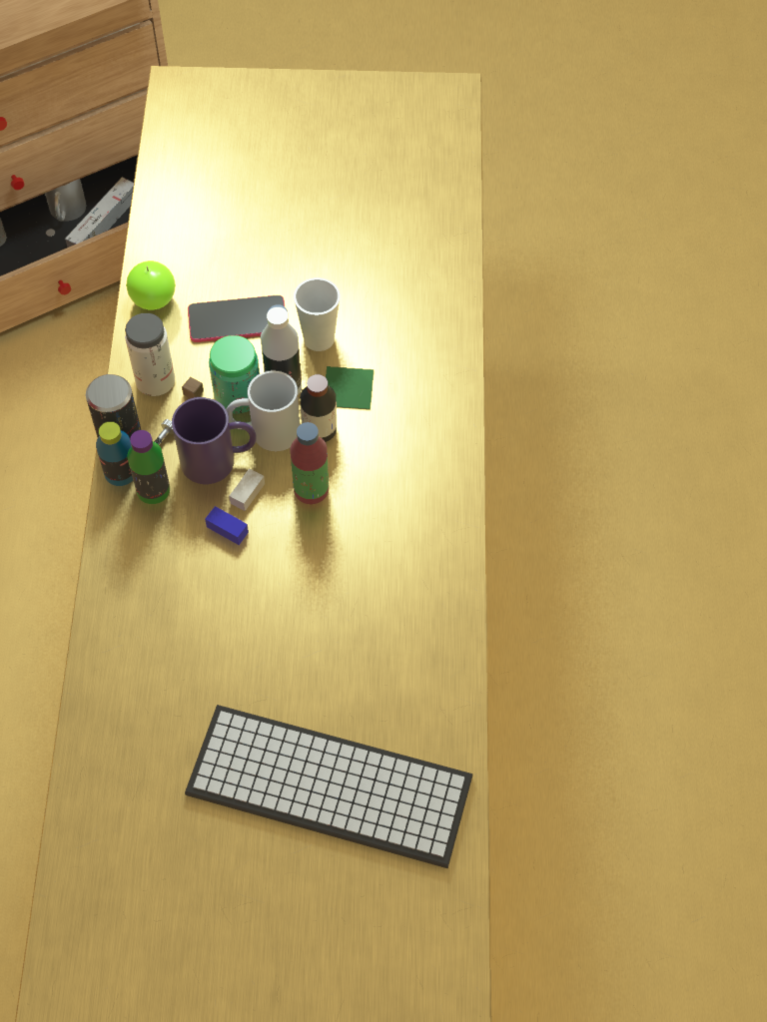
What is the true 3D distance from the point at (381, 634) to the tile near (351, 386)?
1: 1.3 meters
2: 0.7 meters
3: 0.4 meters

3

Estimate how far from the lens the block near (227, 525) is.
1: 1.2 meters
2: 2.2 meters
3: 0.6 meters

2

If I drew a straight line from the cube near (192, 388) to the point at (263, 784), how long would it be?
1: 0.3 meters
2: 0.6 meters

2

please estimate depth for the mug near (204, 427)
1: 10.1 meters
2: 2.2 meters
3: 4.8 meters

2

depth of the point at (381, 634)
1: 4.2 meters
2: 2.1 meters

2

